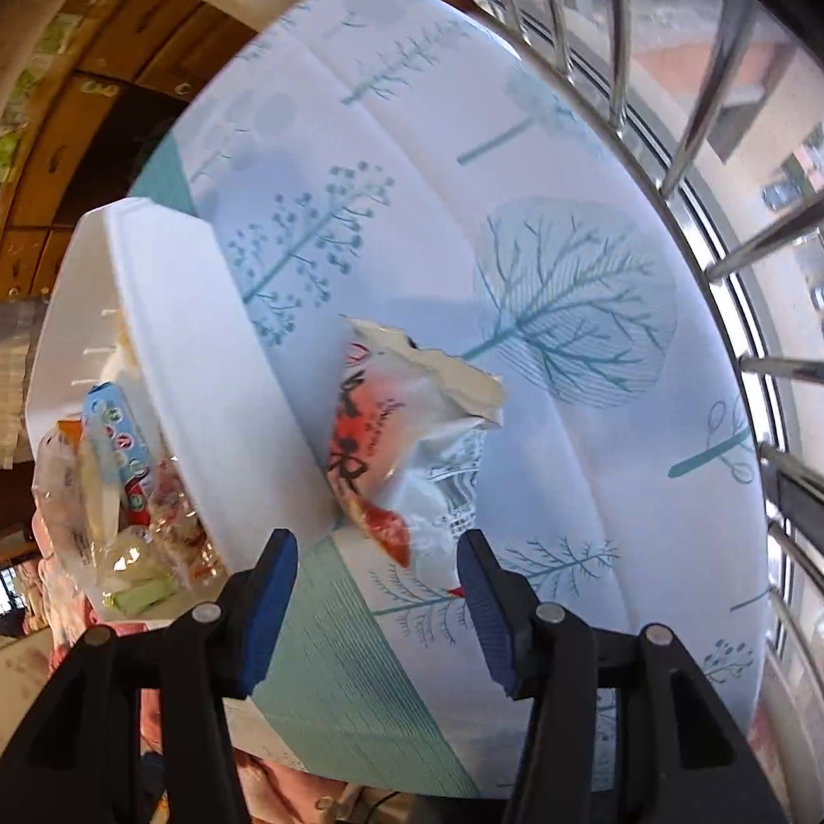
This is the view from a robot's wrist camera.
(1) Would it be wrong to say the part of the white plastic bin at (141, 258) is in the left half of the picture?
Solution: no
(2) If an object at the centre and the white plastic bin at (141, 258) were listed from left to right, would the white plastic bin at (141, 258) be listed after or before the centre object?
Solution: before
